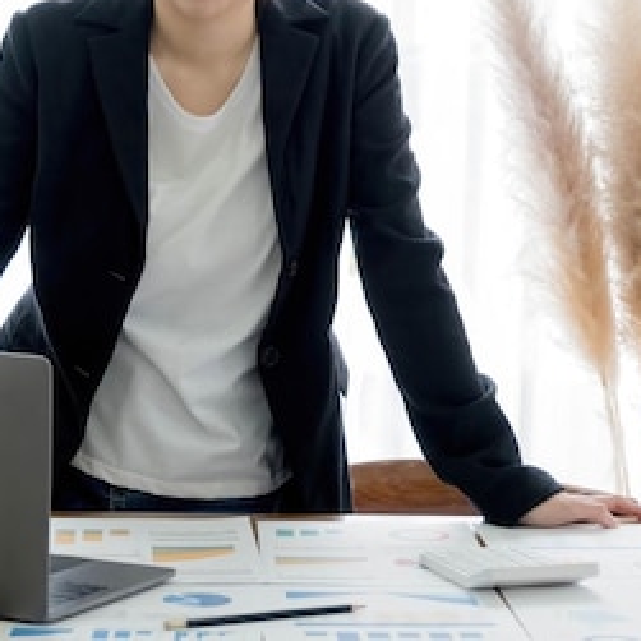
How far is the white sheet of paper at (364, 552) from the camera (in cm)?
166.0
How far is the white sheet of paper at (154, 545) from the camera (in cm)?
165.3
